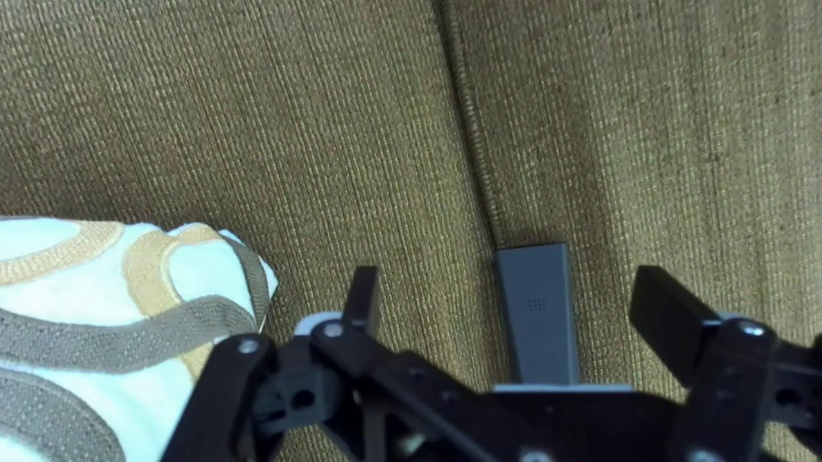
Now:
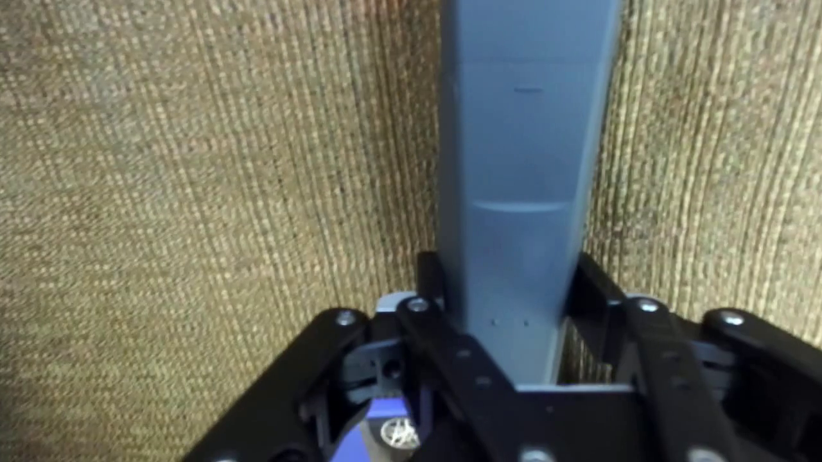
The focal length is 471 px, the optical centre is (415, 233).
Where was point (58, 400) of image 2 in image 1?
out of view
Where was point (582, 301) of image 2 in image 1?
on the gripper
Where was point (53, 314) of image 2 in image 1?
out of view
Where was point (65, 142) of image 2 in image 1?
hidden
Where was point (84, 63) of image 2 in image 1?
hidden
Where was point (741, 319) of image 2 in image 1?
on the gripper
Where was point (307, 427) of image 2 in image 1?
on the gripper
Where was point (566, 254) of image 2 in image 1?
moved
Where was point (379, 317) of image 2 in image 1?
on the gripper
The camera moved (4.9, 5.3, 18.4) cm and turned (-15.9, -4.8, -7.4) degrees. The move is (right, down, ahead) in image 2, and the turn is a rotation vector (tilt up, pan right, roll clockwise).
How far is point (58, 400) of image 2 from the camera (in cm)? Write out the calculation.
Same point in image 1: out of view, so can't triangulate
Estimated depth ≈ 21.5 cm
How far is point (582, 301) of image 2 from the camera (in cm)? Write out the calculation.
Same point in image 1: it moves with the camera, so can't triangulate
Estimated depth ≈ 15.1 cm
